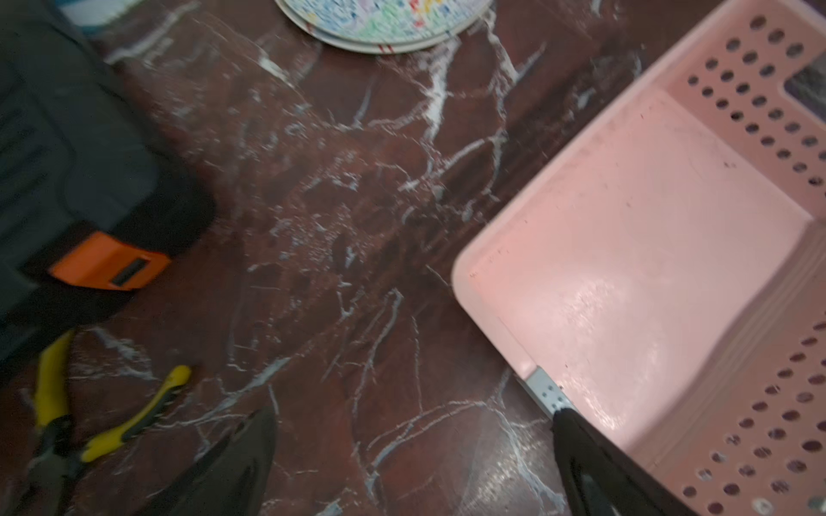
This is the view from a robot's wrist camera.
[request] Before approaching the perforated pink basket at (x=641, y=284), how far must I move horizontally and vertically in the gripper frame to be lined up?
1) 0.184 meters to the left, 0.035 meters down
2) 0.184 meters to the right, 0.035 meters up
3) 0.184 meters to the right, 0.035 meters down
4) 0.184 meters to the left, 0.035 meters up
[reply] 3
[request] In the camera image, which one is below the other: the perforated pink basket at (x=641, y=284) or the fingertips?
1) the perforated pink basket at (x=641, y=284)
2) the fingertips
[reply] 2
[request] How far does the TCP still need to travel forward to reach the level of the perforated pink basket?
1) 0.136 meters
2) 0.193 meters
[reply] 1
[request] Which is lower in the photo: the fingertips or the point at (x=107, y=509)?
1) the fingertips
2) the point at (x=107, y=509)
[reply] 2
